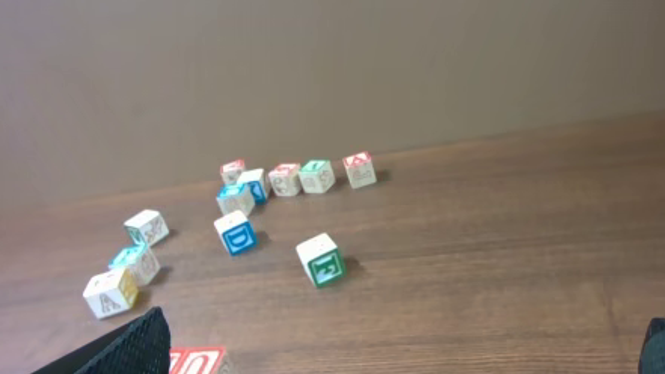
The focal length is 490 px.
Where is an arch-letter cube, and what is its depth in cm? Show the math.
Position in the image: (110, 293)
Endpoints: (103, 273), (117, 313)
Size in pixels = √((117 − 103)² + (313 − 273)²) = 42 px
Real size ≈ 3.9 cm
Distance = focal length × real size ÷ size in pixels = 490 × 3.9 ÷ 42 = 45.5 cm
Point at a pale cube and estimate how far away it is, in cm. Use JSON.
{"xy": [317, 178], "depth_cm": 57.9}
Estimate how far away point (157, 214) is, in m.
0.561
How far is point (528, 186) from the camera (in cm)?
49.9
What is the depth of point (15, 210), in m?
0.754
